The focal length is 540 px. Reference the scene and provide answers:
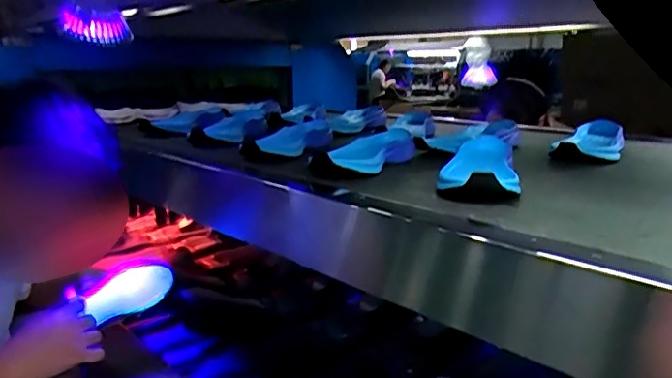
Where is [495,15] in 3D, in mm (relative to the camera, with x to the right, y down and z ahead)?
(517, -561, 1769)

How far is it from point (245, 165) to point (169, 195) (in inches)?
14.14

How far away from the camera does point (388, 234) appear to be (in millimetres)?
603

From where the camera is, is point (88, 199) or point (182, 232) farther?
point (182, 232)

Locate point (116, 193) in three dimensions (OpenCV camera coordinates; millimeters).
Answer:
(-455, 9, 1129)

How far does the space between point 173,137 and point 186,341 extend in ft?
1.51

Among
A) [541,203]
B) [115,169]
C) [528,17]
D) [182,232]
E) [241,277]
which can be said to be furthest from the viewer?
[182,232]

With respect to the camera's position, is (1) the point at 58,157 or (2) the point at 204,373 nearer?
(1) the point at 58,157

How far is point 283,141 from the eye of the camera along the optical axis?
3.115 feet

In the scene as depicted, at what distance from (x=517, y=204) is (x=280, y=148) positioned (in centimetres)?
43.8

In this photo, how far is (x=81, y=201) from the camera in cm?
106.7

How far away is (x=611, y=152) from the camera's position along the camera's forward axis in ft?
2.95

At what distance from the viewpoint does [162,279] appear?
37.99 inches

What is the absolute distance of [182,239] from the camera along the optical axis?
6.393ft

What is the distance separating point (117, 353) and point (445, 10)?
136.8 cm

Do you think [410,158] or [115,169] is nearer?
[410,158]

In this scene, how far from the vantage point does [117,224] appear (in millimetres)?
1224

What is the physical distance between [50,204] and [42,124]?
0.34 metres

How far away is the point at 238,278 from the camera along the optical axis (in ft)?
5.43

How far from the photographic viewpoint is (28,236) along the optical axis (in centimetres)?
111.4

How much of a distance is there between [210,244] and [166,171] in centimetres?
88.7

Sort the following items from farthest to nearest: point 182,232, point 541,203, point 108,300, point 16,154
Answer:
1. point 182,232
2. point 108,300
3. point 16,154
4. point 541,203

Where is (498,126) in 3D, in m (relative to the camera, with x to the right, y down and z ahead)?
(0.313, -0.121, 1.051)
